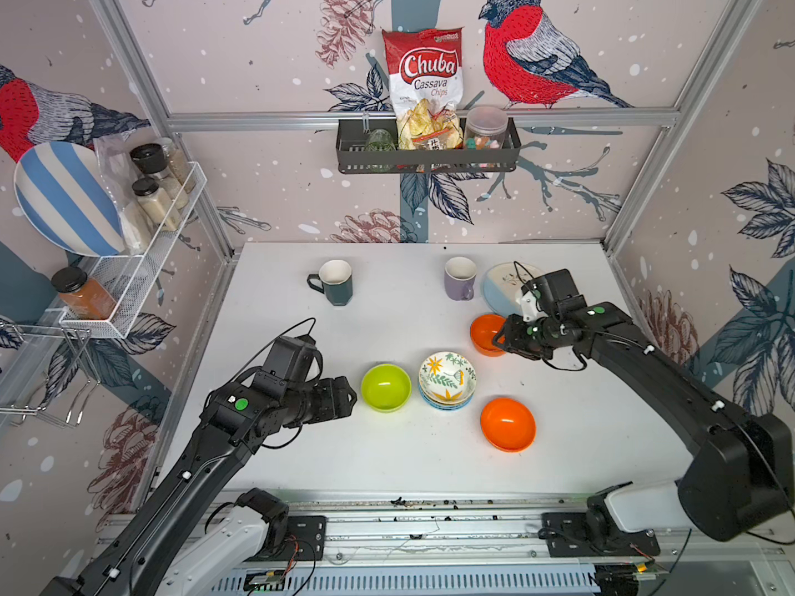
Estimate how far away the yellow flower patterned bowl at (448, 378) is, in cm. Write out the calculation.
Endpoints: (428, 358), (467, 397)
True span ≈ 12.0 cm
Span in the image = √((467 − 428)² + (397 − 358)²) = 55 px
Focal length ≈ 400 px
Depth = focal length × true span ÷ span in the image = 400 × 12.0 ÷ 55 = 87.3 cm
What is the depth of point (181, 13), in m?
0.789
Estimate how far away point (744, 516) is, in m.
0.420
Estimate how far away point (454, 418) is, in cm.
89.2
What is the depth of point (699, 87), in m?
0.878
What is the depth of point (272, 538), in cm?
65.4
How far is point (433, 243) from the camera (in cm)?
126.1
